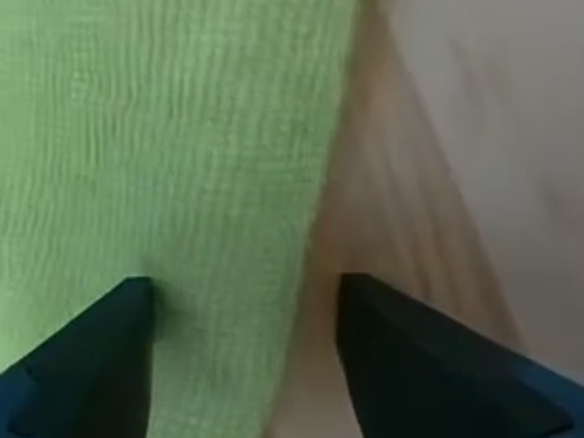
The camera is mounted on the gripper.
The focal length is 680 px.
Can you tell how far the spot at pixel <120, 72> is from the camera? Roughly 10.7 cm from the viewpoint.
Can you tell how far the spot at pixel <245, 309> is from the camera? Roughly 10.9 cm from the viewpoint.
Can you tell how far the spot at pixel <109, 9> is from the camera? Roughly 10.6 cm from the viewpoint.
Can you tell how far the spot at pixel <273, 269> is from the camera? Roughly 10.7 cm from the viewpoint.
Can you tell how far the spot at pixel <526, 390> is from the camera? Roughly 7.1 cm from the viewpoint.
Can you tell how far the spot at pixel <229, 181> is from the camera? Roughly 10.5 cm from the viewpoint.
